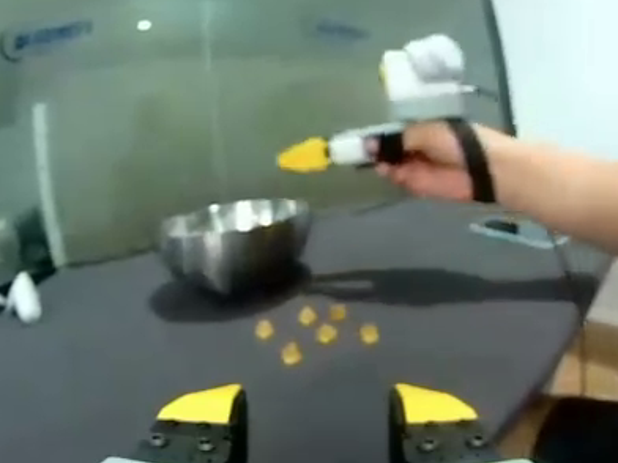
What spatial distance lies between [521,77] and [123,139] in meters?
1.599

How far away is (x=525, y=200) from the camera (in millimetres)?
244

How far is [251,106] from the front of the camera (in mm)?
785

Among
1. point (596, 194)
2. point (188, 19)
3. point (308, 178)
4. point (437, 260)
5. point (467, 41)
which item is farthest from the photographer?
point (467, 41)

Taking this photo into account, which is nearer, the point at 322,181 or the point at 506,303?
the point at 506,303

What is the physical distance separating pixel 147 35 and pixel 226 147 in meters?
0.351

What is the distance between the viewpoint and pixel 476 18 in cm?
118.8

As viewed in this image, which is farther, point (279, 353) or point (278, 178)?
point (278, 178)

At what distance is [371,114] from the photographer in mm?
968

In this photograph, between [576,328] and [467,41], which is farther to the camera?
[467,41]

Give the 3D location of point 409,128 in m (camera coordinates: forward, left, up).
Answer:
(0.269, -0.086, 0.089)

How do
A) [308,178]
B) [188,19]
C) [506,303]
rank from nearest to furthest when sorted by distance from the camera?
[506,303] < [188,19] < [308,178]

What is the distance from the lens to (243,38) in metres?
0.739

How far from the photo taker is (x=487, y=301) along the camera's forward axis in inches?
11.05

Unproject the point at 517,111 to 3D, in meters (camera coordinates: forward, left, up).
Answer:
(1.290, -0.992, 0.576)

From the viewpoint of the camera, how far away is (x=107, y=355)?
0.258 meters

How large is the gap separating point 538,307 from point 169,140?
752 millimetres

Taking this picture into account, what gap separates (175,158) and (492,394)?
74.3 cm

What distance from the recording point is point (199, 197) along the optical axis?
76.1cm

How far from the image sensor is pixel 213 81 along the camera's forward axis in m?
0.726

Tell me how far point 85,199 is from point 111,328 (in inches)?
17.94

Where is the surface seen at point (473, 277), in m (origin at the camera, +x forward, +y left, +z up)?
(0.336, -0.182, -0.052)

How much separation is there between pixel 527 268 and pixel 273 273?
0.970 feet
